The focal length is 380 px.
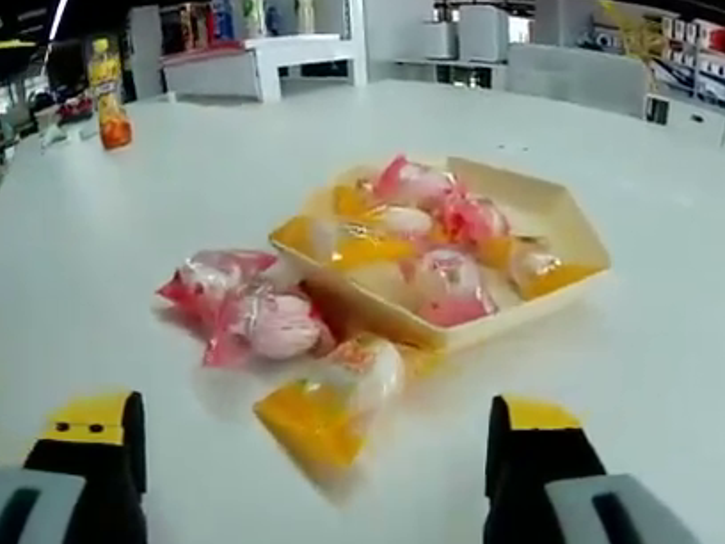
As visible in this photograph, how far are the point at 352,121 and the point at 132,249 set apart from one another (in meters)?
0.441

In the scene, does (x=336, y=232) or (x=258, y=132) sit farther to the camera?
(x=258, y=132)

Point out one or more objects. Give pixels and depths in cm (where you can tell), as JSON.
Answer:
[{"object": "yellow-wrapped marshmallow", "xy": [324, 402], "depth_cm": 13.6}, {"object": "yellow paper bowl", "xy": [565, 256]}, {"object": "white table", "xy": [724, 379]}]

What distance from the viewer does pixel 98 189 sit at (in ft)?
1.271

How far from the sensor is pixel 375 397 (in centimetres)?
13.7

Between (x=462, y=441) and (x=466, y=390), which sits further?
(x=466, y=390)

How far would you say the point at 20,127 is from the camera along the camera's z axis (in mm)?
4023

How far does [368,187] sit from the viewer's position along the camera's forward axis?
0.264 metres

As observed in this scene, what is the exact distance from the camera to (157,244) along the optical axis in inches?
10.56

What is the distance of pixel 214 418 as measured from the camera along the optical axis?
0.474 feet

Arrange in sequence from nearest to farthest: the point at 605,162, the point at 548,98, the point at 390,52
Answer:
the point at 605,162 → the point at 548,98 → the point at 390,52

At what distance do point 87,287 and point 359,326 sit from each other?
0.199 meters

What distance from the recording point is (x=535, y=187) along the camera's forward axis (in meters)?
0.267

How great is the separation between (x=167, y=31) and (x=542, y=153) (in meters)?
6.994

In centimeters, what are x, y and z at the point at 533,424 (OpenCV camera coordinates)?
(5.0, 4.5, 9.5)

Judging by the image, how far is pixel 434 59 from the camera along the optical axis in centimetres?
229.1

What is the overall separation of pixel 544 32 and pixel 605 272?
6.874m

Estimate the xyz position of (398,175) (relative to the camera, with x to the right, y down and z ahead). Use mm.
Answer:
(26, -66, 253)
